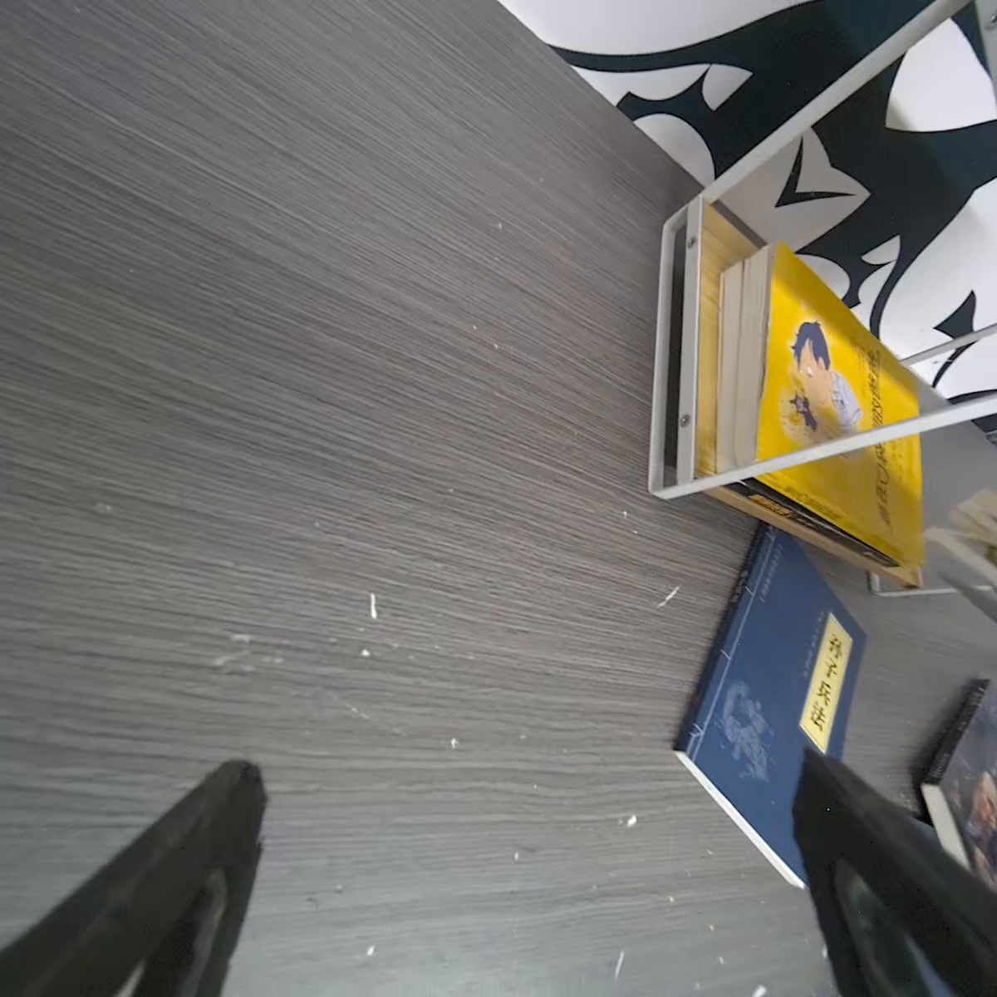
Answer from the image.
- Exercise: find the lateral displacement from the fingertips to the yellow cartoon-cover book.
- right by 20.7 centimeters
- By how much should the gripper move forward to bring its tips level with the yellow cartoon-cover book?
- about 28.5 centimeters
